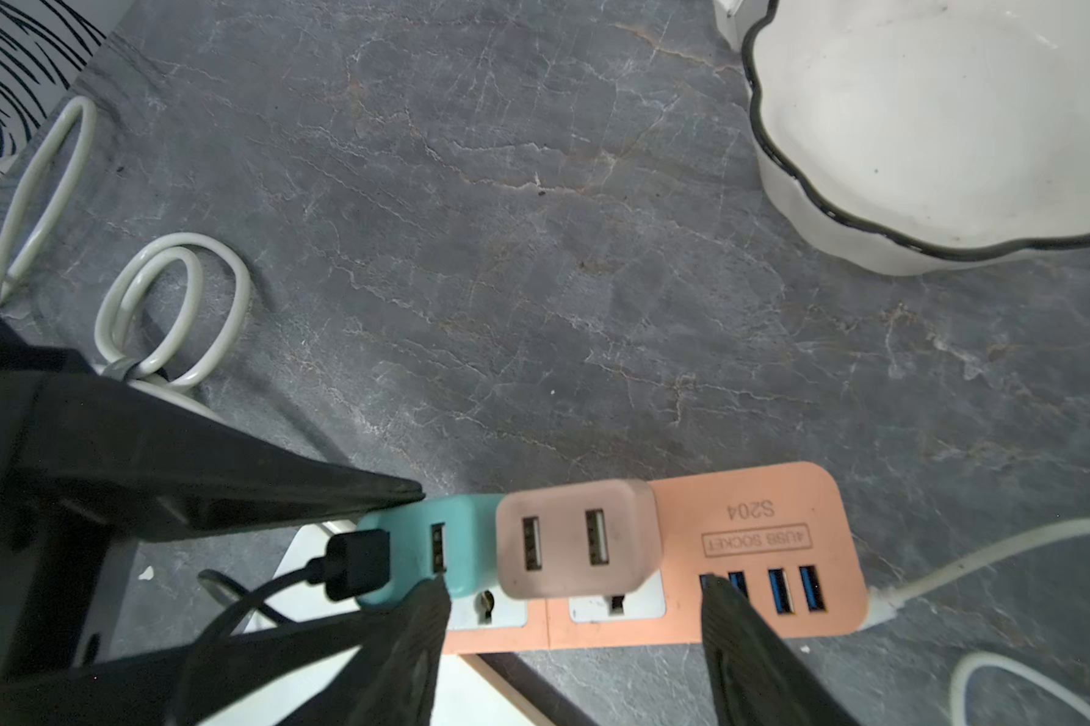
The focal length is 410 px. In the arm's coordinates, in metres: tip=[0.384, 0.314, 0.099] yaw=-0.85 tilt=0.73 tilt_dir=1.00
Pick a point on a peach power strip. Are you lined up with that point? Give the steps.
Peach power strip: pixel (754, 524)
Where the gripper would land if it went straight down: (584, 589)
Offset right in the picture ≈ 0.048 m
Offset up in the picture ≈ 0.010 m
Picture right, in the arm's axes = (cos(yaw), sin(yaw)) = (cos(-0.85), sin(-0.85)) = (0.660, -0.751)
Picture up, in the arm's axes = (-sin(yaw), cos(yaw)) = (0.751, 0.660)
Move = offset right × picture right + offset up × picture up = 0.048 × (0.660, -0.751) + 0.010 × (0.751, 0.660) = (0.039, -0.029) m
Goal = tip + move = (0.384, 0.314) + (0.039, -0.029) = (0.423, 0.285) m
Length of the move = √(0.039² + (-0.029)²) = 0.049 m
Lined up (within 0.02 m)? 0.049 ≥ 0.02, so no
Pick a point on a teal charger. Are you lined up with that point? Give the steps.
Teal charger: pixel (441, 532)
Where the gripper would land if it went straight down: (584, 589)
Offset right in the picture ≈ -0.042 m
Offset up in the picture ≈ 0.011 m
Picture right, in the arm's axes = (cos(yaw), sin(yaw)) = (cos(-0.85), sin(-0.85)) = (0.660, -0.751)
Picture up, in the arm's axes = (-sin(yaw), cos(yaw)) = (0.751, 0.660)
Move = offset right × picture right + offset up × picture up = -0.042 × (0.660, -0.751) + 0.011 × (0.751, 0.660) = (-0.019, 0.039) m
Goal = tip + move = (0.384, 0.314) + (-0.019, 0.039) = (0.365, 0.353) m
Length of the move = √((-0.019)² + 0.039²) = 0.043 m
Lined up (within 0.02 m)? 0.043 ≥ 0.02, so no
